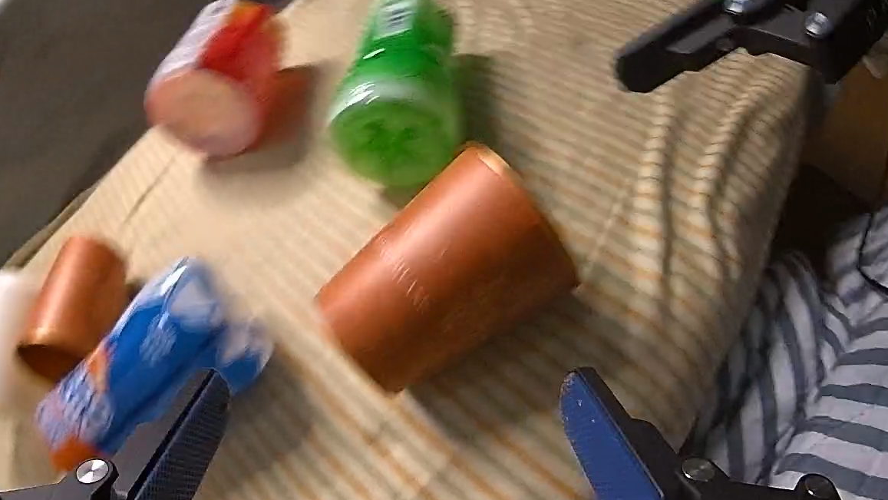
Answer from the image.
**Which way must the striped cushion near (672, 163) move to reach the green bottle, left or right?**
left

**In the robot's view, is the orange paper cup narrower than 1 inch? Return a boolean.**
false

**In the picture, would the striped cushion near (672, 163) be moved right or left to get to the orange paper cup?**
left

**Which direction on screen, down or up, brings the green bottle to the orange paper cup?**
down

**Relative to the photo, should the striped cushion near (672, 163) be pushed down or up so it arrives at the orange paper cup?**
down

